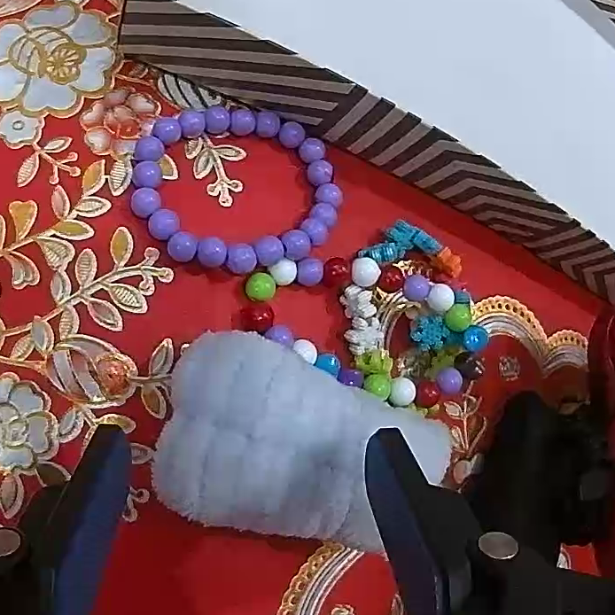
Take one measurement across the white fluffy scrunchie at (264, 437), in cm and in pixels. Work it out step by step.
Physical size ≈ 4.4 cm
Opposite edges: (256, 531), (332, 375)
Apparent size = √((332 - 256)² + (531 - 375)²) = 174 px
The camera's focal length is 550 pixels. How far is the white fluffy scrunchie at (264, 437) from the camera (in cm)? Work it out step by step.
Depth = focal length · physical size / apparent size = 550 · 4.4 / 174 = 13.9 cm
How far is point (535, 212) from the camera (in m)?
0.185
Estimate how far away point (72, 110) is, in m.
0.167
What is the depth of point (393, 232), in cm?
18.5
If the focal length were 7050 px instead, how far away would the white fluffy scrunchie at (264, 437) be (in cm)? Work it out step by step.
Depth = focal length · physical size / apparent size = 7050 · 4.4 / 174 = 178.3 cm
